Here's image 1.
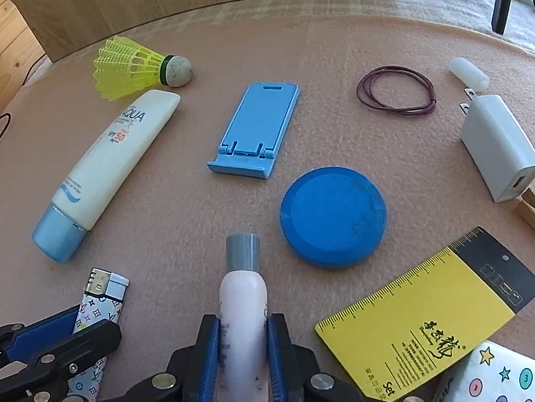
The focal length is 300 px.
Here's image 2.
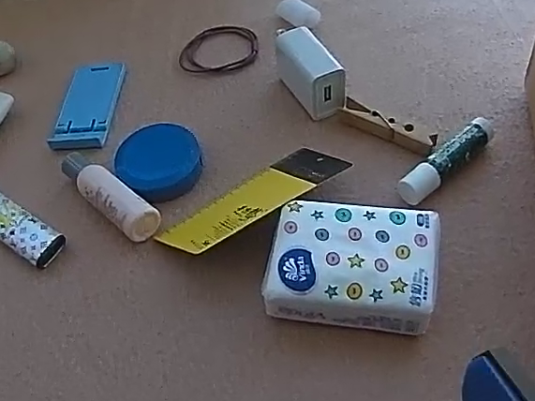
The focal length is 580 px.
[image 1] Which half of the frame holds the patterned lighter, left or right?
left
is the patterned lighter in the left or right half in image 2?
left
